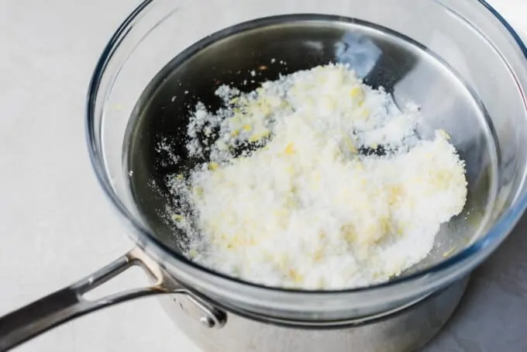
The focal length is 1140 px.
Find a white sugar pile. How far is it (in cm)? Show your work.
Pixel: (317, 183)
Endpoints: (173, 181), (466, 185)
Apparent span = sqrt((466 - 173)**2 + (185 - 181)**2) = 293 px
Real span ~ 12.5 cm
Depth = focal length * real span / apparent span = 1140 * 12.5 / 293 = 48.6 cm
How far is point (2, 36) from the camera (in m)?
0.592
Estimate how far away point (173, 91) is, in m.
0.526
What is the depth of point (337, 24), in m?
0.545
